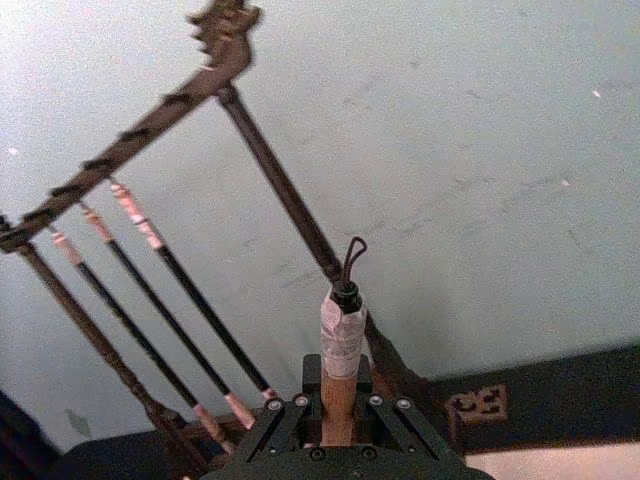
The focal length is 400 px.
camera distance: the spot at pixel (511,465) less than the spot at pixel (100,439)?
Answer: Yes
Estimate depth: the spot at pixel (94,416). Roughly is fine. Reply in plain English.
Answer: 728 mm from the camera.
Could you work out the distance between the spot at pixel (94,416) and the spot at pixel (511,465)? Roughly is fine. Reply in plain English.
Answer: My estimate is 729 mm.
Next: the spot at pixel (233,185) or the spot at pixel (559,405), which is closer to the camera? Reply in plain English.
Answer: The spot at pixel (559,405) sits closer.
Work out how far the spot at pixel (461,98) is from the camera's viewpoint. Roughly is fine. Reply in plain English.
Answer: The camera is 284 mm from the spot at pixel (461,98).
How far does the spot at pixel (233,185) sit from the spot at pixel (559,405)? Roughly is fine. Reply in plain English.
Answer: About 341 mm.
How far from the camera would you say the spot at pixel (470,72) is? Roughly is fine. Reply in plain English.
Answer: It's 274 mm away.
